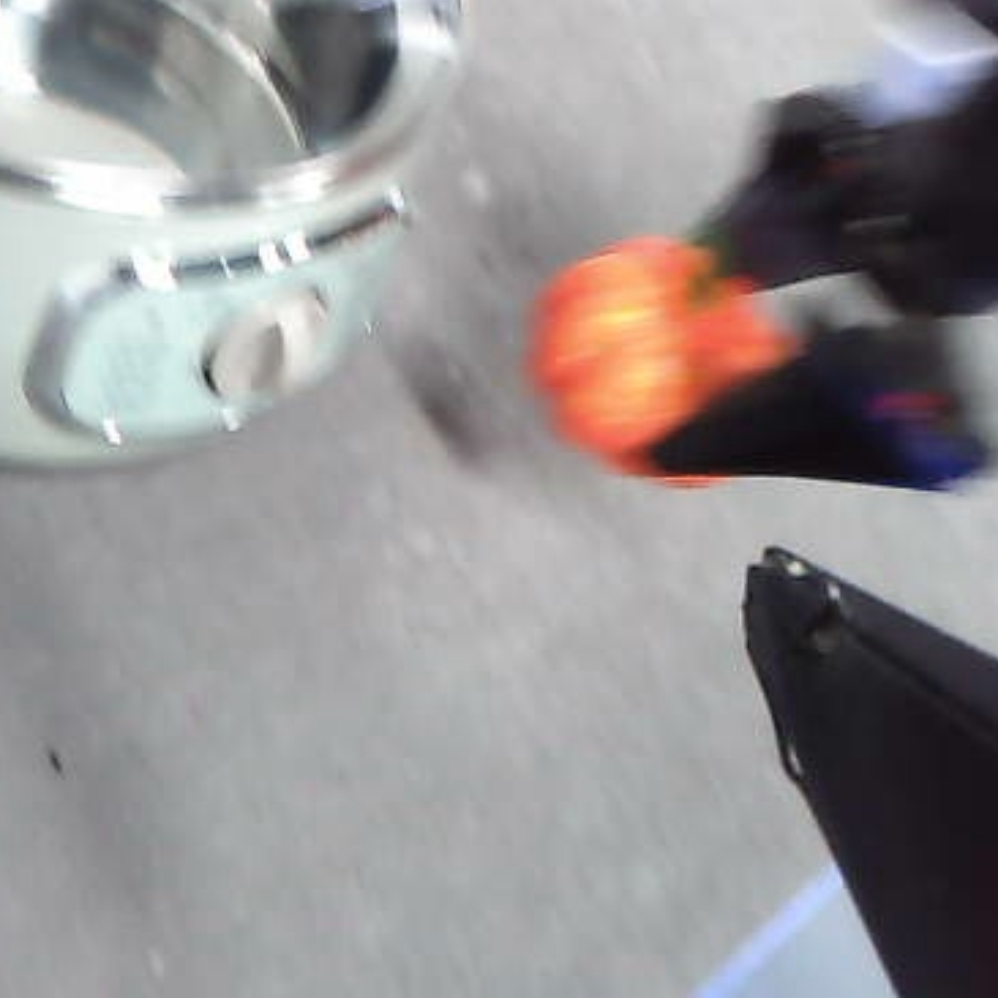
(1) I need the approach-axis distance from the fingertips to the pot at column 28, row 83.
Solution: 392 mm
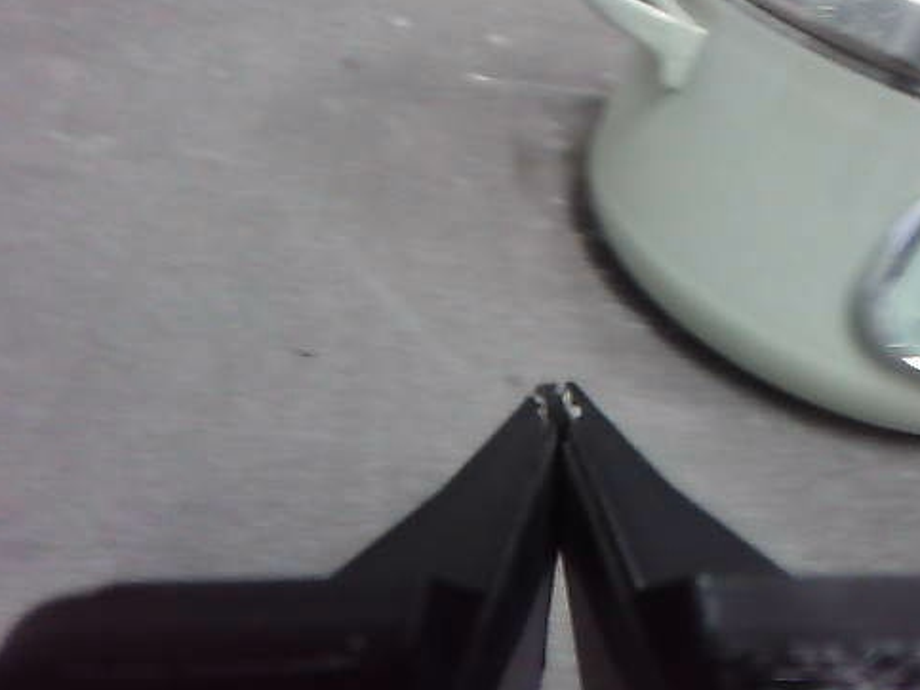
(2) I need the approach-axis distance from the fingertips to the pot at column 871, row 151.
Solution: 157 mm
